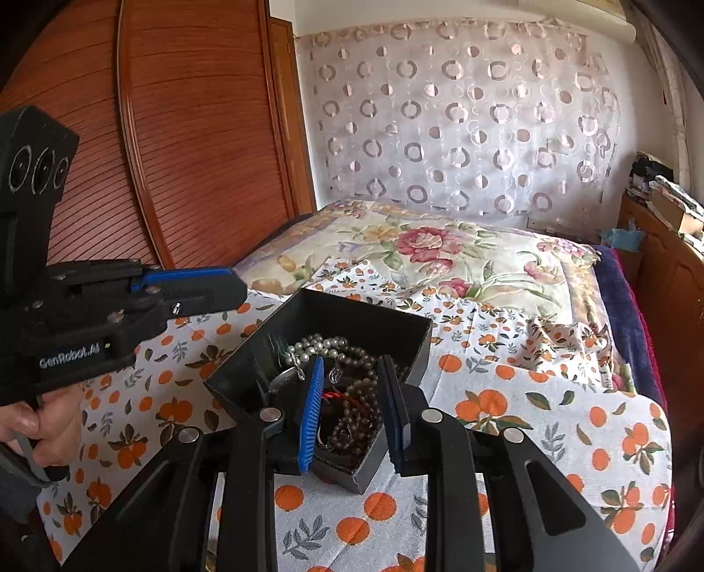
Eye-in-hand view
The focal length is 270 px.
- Which would the camera see as farther away: pixel 302,422 or pixel 185,357?
- Pixel 185,357.
- Which would the camera see as farther away: pixel 363,346 or pixel 342,254?
- Pixel 342,254.
- Which would the camera see as farther away: pixel 253,178 or pixel 320,159?
- Pixel 320,159.
- Need depth of pixel 354,134 from the camera.
- 1817mm.
- I'm wondering how far pixel 354,134 is from pixel 342,254.
- 1370mm.
- Now find how far pixel 185,357 is from pixel 363,346.
- 208mm.
